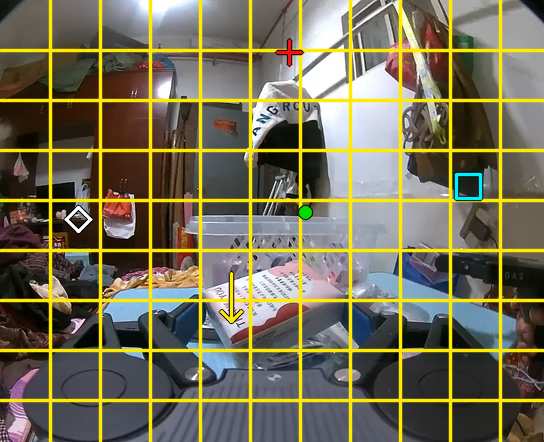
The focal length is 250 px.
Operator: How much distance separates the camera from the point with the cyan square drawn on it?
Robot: about 0.55 m
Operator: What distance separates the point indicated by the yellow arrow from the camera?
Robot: about 0.12 m
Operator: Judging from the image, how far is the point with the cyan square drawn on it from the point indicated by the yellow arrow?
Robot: about 0.74 m
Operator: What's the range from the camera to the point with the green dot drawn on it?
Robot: about 1.80 m
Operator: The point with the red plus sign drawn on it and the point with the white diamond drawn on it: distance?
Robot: about 2.69 m
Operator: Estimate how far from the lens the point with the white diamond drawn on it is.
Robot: about 2.05 m
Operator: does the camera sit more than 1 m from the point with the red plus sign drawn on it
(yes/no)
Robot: yes
